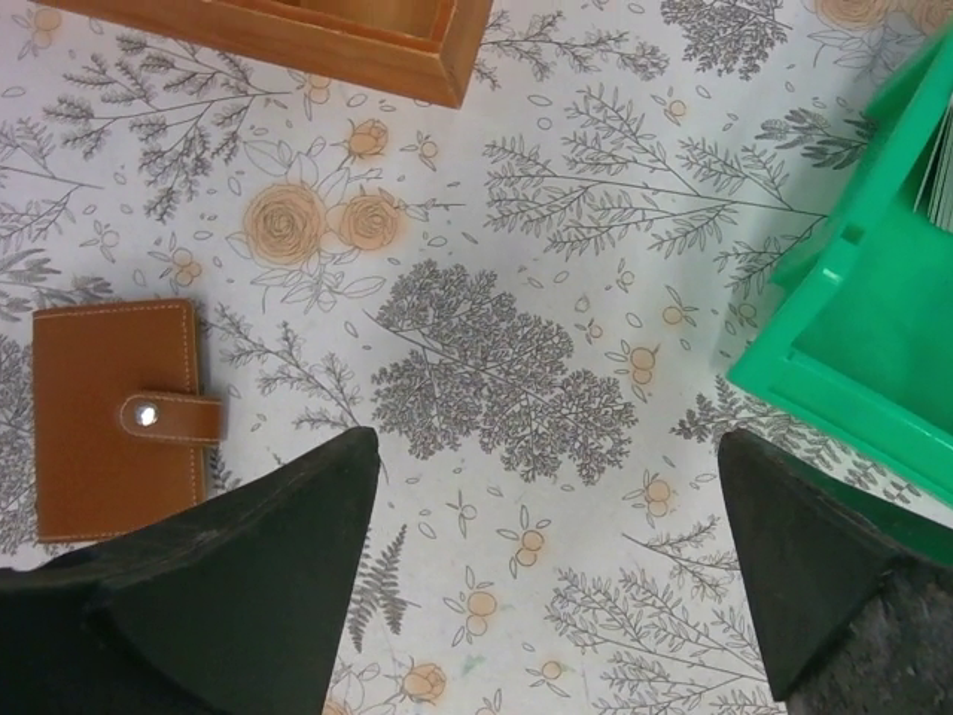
Find the left/right offset of the wallet @ (121, 413) relative to the tips of the gripper.
1) right: 180 mm
2) left: 180 mm
Answer: 2
How far ahead of the fingertips, in the direction they point, is the wallet @ (121, 413)?
1) 74 mm
2) 41 mm
3) 23 mm
4) 13 mm
Answer: 1
